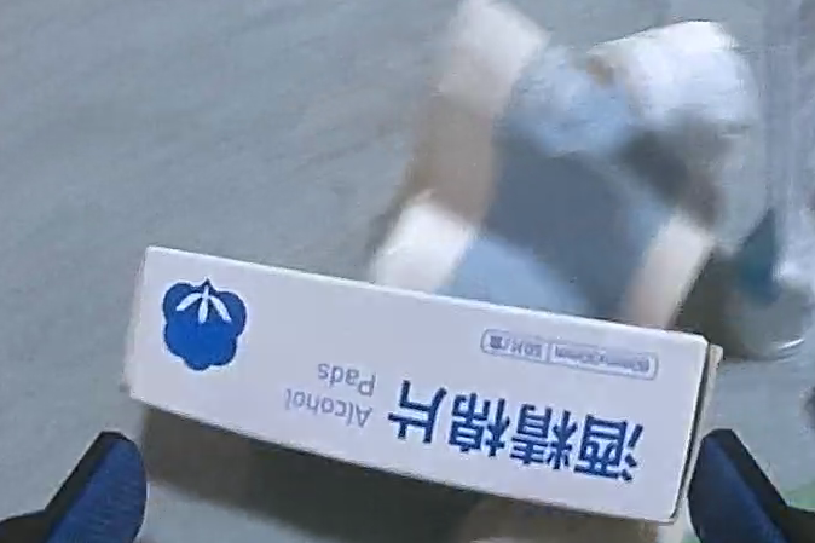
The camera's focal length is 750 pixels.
How much is the width of the blue-and-white pack at x=530, y=405, in mm? No need to be exact.
About 30 mm
How far does the blue-and-white pack at x=530, y=405 lie from the point of view of this shot, in mm? No need to be exact.
About 117 mm
